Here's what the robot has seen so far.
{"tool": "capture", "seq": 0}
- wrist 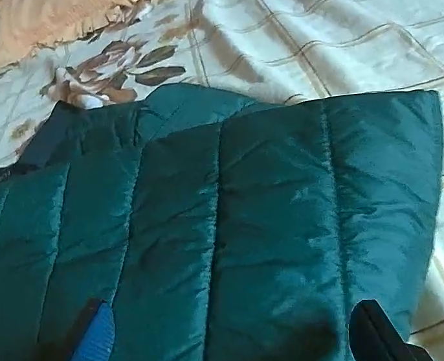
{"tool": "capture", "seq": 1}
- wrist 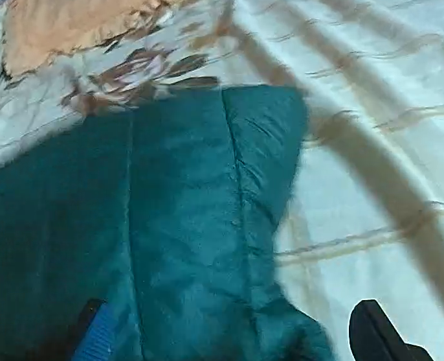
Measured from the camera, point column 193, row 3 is 30.3 inches away.
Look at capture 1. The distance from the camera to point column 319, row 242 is 9.2 inches.
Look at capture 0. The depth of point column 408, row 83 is 11.6 inches.
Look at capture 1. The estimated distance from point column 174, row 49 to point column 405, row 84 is 12.3 inches.
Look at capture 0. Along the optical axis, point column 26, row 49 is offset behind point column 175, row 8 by 11.2 inches.
